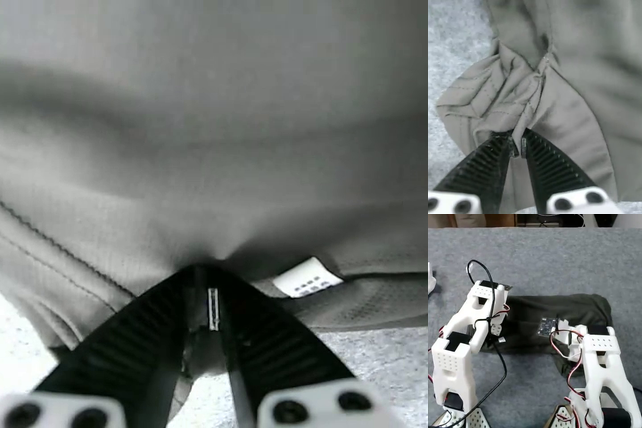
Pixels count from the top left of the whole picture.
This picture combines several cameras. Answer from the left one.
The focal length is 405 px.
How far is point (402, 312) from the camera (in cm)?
14.3
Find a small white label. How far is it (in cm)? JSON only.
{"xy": [307, 279], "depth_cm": 14.5}
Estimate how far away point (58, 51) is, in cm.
9.7
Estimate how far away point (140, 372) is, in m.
0.103
